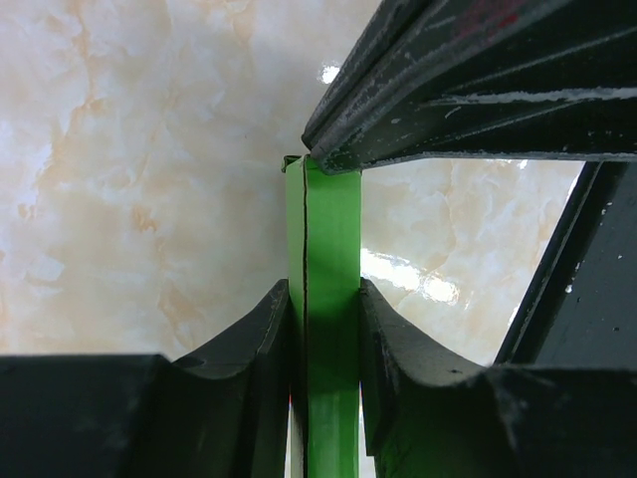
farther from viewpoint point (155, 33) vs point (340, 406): point (155, 33)
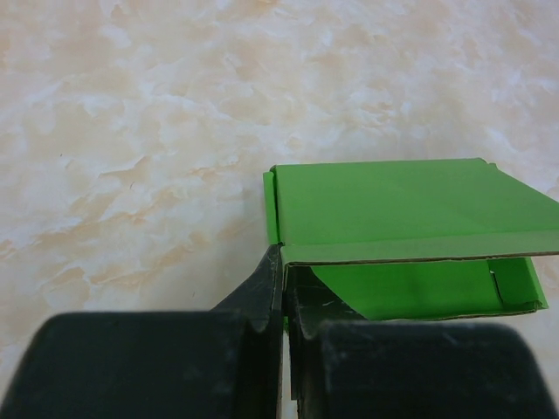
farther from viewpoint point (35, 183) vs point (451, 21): point (451, 21)
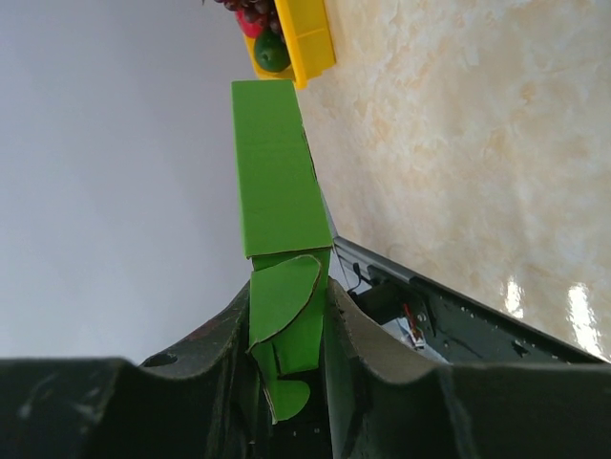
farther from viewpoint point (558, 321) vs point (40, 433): point (558, 321)
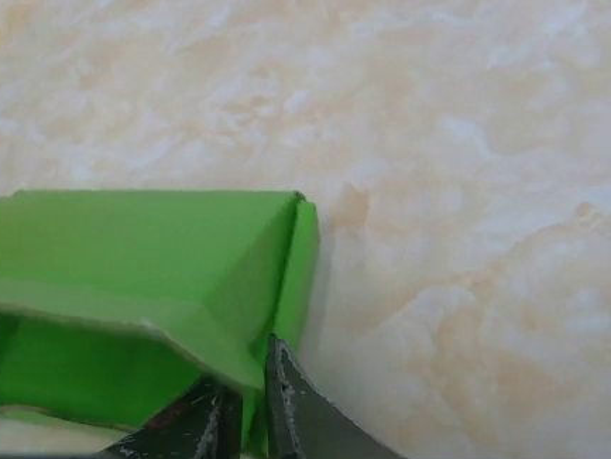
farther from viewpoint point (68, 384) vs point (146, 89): point (146, 89)
